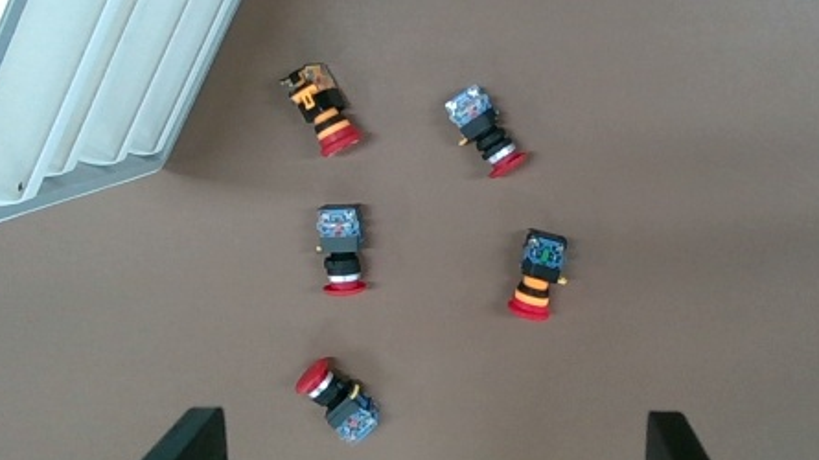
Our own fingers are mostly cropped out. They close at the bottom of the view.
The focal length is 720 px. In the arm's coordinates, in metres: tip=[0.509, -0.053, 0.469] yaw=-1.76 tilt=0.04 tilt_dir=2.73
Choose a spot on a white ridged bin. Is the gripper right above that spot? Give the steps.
White ridged bin: pixel (107, 28)
Spot straight below the gripper: (474, 186)
Error right in the image ≈ -0.211 m
Error up in the image ≈ 0.125 m
Image right, in the arm's axes = (cos(yaw), sin(yaw)) = (cos(-1.76), sin(-1.76)) = (-0.188, -0.982)
Image up, in the arm's axes = (-sin(yaw), cos(yaw)) = (0.982, -0.188)
Move = error right × image right + error up × image up = -0.211 × (-0.188, -0.982) + 0.125 × (0.982, -0.188) = (0.162, 0.184) m
New position = tip + move = (0.509, -0.053) + (0.162, 0.184) = (0.671, 0.131) m
Distance to move = √(0.162² + 0.184²) = 0.245 m
Lined up (within 0.02 m)? 0.245 ≥ 0.02, so no
